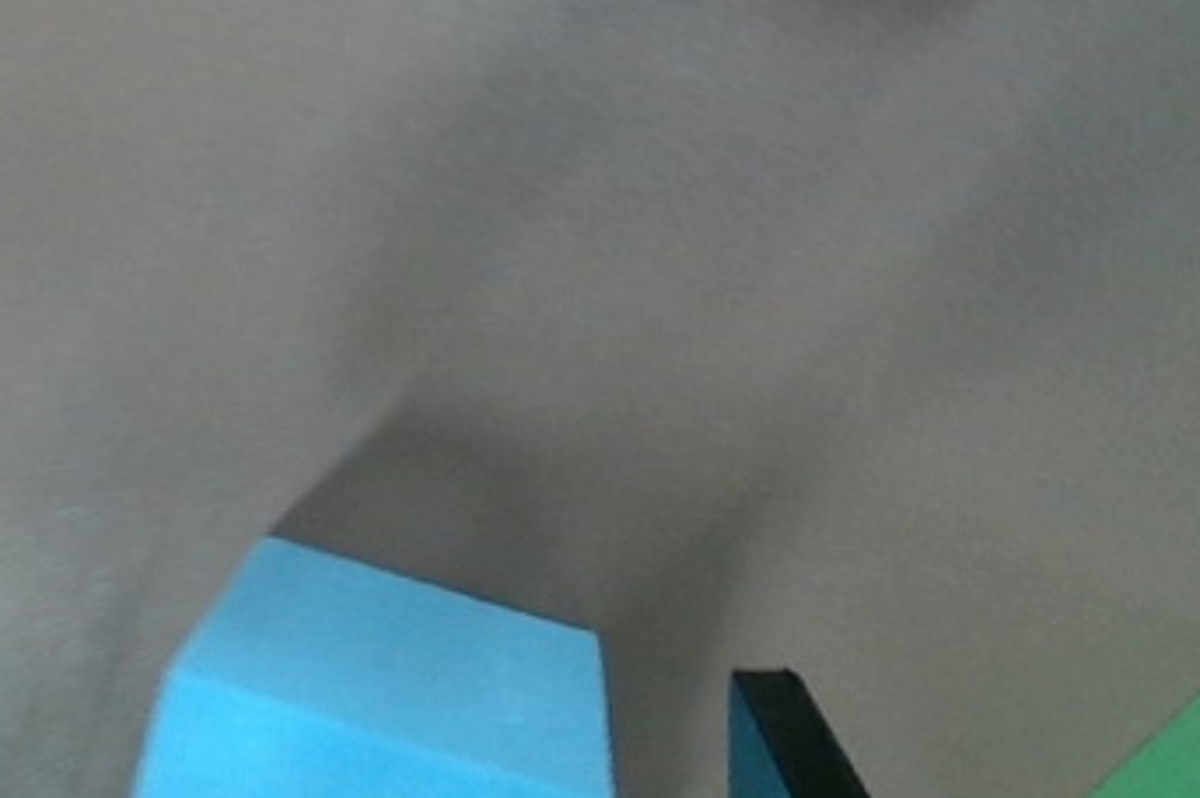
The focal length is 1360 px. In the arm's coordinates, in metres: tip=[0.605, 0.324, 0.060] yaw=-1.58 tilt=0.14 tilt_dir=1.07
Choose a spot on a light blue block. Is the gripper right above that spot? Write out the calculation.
Light blue block: at (379, 792)
Where the gripper would land: (401, 542)
Offset right in the image ≈ 0.004 m
Offset up in the image ≈ -0.015 m
Image right, in the arm's axes = (cos(yaw), sin(yaw)) = (cos(-1.58), sin(-1.58)) = (-0.009, -1.000)
Image up, in the arm's axes = (-sin(yaw), cos(yaw)) = (1.000, -0.009)
Move = offset right × image right + offset up × image up = 0.004 × (-0.009, -1.000) + (-0.015) × (1.000, -0.009) = (-0.015, -0.004) m
Goal = tip + move = (0.605, 0.324) + (-0.015, -0.004) = (0.590, 0.320) m
Length of the move = √((-0.015)² + (-0.004)²) = 0.016 m
Lined up (within 0.02 m)? 0.016 < 0.02, so yes
